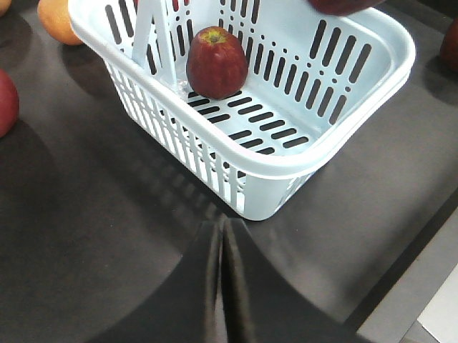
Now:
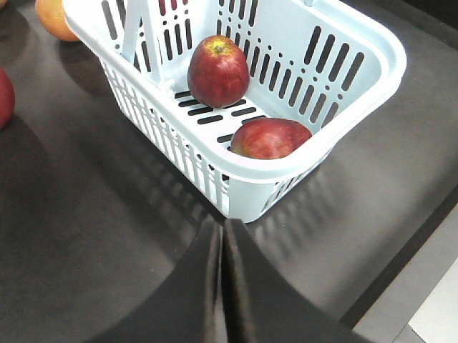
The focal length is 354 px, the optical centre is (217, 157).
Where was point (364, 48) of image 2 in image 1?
[371, 40]
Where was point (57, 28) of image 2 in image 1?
[60, 32]
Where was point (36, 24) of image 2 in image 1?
[39, 29]
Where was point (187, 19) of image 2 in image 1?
[189, 20]
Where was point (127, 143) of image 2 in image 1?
[132, 144]
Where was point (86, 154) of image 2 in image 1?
[92, 157]
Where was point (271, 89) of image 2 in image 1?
[276, 85]
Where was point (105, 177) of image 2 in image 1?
[111, 179]
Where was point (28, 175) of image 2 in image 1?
[34, 179]
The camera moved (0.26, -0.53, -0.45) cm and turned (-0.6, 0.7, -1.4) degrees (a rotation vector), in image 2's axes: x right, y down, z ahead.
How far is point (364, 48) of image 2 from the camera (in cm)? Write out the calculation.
Match in image 1: (371, 40)
Lens distortion: small
With the camera's turn undone = (371, 40) rotated by (0.6, -0.7, 1.4) degrees = (369, 40)
Shift in y = 40 - 48 = -8 px, too small to triangulate
Depth by eye ~ 31.5 cm
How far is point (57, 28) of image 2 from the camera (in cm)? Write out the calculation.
Match in image 1: (60, 32)
Lens distortion: small
With the camera's turn undone = (60, 32) rotated by (0.6, -0.7, 1.4) degrees = (57, 23)
Shift in y = 23 - 28 = -5 px, too small to triangulate
Depth by eye ~ 46.8 cm
